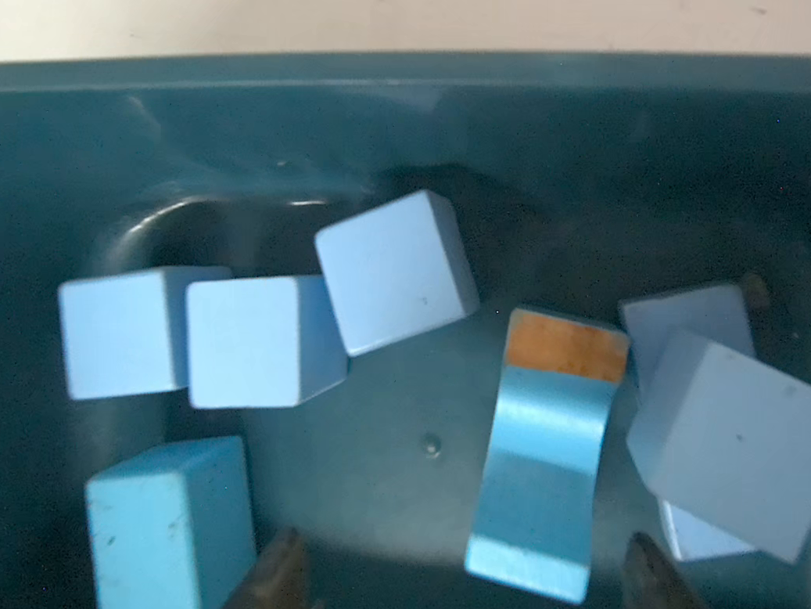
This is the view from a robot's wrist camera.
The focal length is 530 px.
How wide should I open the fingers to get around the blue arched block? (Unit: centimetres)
2.7

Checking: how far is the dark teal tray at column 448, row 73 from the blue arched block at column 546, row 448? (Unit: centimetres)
8.4

